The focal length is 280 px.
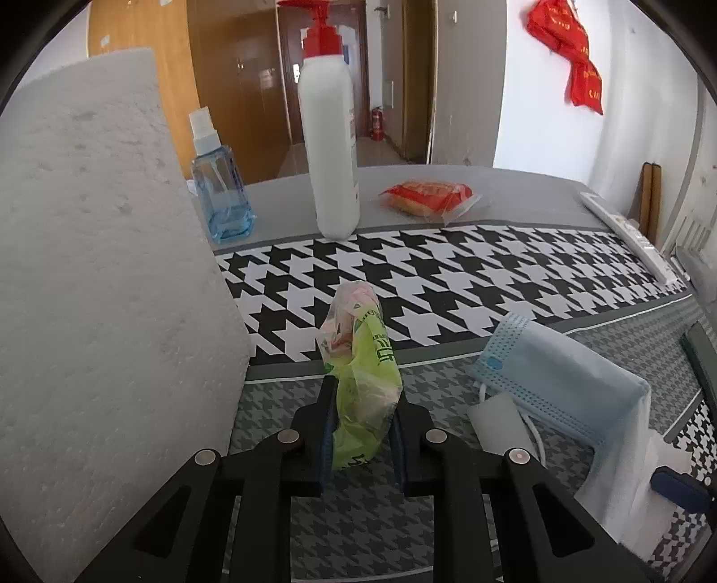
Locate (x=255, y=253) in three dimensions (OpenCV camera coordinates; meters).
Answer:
(-0.088, -0.049, 0.216)

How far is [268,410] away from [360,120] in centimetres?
373.8

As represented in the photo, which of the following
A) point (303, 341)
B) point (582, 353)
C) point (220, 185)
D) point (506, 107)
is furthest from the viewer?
point (506, 107)

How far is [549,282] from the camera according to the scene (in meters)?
0.180

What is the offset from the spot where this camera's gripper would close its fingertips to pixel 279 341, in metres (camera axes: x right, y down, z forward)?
(-0.048, -0.017, 0.027)

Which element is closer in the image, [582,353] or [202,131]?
[582,353]

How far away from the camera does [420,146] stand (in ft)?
7.368

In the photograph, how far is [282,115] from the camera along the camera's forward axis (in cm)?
248.8

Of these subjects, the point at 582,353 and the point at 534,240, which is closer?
the point at 582,353

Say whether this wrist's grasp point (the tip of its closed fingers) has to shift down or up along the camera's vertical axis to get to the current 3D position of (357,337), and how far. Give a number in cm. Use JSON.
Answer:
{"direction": "up", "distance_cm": 2.5}

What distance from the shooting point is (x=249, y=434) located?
120mm

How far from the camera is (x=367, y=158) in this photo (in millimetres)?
2447

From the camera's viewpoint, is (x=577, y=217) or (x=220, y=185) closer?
(x=220, y=185)

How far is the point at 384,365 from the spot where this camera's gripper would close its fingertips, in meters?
0.038

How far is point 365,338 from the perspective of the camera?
0.104 metres

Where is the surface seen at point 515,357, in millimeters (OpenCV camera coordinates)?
(70, 21, 111)

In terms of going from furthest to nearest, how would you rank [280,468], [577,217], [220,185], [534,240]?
1. [577,217]
2. [534,240]
3. [220,185]
4. [280,468]

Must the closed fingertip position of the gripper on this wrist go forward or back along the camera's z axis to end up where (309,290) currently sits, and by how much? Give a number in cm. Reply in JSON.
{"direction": "forward", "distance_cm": 5.3}

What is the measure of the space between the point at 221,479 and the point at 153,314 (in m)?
0.054

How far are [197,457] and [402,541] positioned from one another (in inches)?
3.45

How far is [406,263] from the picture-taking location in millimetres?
197

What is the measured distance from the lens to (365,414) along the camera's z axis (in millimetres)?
92

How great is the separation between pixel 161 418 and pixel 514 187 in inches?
16.01

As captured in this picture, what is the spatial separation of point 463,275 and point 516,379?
0.094m

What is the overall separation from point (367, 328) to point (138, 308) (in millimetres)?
82

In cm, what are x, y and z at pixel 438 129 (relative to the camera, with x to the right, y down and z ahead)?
(52.0, -121.5, 149.3)

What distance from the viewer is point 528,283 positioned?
0.594ft
